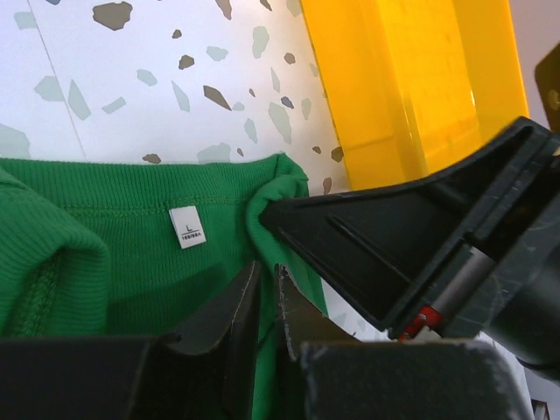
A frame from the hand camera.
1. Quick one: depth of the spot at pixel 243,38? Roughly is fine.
The estimated depth of the spot at pixel 243,38 from the camera is 20 centimeters.
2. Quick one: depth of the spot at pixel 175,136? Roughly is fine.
The estimated depth of the spot at pixel 175,136 from the camera is 16 centimeters.
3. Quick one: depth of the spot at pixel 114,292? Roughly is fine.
The estimated depth of the spot at pixel 114,292 from the camera is 13 centimeters.
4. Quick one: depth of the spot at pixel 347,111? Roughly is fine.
The estimated depth of the spot at pixel 347,111 from the camera is 23 centimeters.
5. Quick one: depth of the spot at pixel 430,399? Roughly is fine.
The estimated depth of the spot at pixel 430,399 from the camera is 3 centimeters.
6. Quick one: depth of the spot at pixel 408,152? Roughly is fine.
The estimated depth of the spot at pixel 408,152 from the camera is 20 centimeters.
